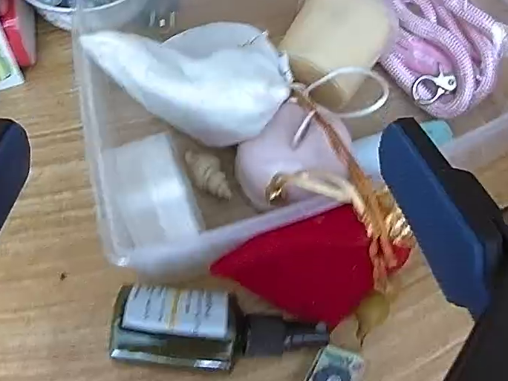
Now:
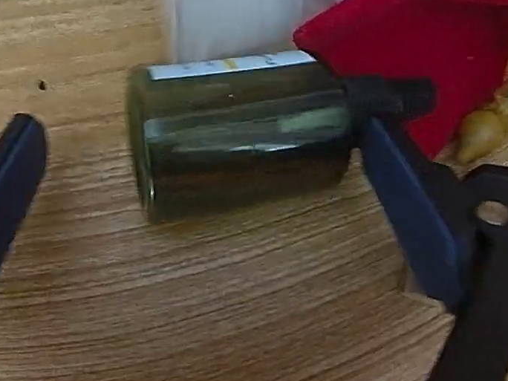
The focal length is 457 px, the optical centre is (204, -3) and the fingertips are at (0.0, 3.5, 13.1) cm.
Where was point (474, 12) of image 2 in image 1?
[332, 249]
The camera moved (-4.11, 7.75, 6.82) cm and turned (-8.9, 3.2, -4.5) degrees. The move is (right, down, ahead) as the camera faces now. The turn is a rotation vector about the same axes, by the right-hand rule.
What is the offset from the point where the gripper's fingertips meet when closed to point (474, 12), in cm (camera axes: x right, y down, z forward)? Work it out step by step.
In image 1: (332, 249)
Lens distortion: too large to triangulate
Estimated depth: about 11.3 cm
Right of the camera: about 7.6 cm
Down from the camera: about 0.4 cm
From the fingertips = (right, down, depth) - fingertips = (7.6, 0.4, 11.3) - (0.0, 3.5, 13.1) = (7.6, -3.1, -1.8) cm
Between the fingers? no
